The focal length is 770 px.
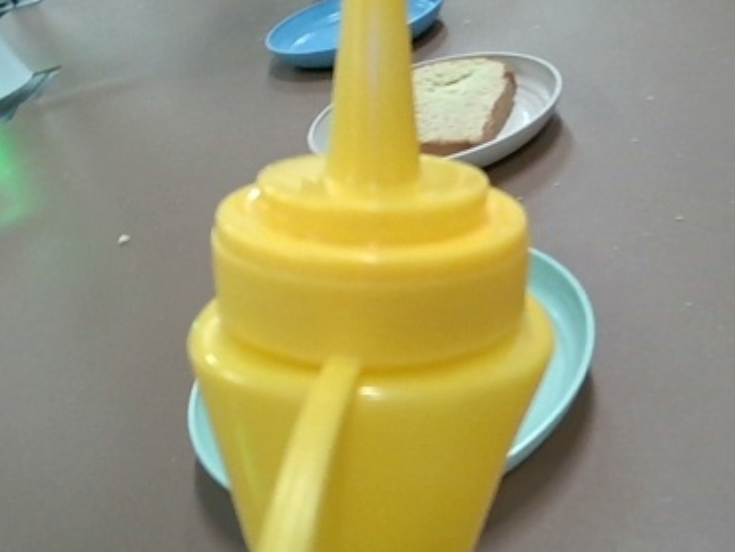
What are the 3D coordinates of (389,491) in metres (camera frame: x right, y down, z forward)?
(0.002, 0.021, 0.075)

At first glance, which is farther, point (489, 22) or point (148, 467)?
point (489, 22)

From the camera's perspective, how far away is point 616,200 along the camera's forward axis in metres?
0.476

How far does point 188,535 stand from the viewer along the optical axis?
1.133ft

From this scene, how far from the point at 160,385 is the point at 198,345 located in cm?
38.5

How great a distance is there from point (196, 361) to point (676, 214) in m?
0.420

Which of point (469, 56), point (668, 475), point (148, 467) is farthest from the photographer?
point (469, 56)

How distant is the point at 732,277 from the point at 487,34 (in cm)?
47.8

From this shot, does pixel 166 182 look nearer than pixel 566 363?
No

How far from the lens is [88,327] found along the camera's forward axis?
52.4 centimetres

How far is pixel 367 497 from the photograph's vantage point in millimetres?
75

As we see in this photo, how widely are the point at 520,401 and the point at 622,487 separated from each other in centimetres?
24.8

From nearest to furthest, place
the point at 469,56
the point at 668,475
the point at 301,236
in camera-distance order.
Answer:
the point at 301,236, the point at 668,475, the point at 469,56

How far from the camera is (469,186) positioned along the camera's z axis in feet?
0.256

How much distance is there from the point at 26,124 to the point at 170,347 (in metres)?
0.589

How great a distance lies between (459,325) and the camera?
0.241 feet

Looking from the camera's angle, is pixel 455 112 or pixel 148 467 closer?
pixel 148 467

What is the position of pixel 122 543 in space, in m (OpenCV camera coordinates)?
(-0.112, 0.123, 0.353)

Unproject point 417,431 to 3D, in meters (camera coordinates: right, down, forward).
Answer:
(0.005, 0.015, 0.073)

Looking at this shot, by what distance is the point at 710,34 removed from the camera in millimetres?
648

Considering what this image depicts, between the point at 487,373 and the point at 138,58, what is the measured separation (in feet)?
3.525

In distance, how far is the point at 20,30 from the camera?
1.431 m

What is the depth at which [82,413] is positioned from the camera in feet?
1.465
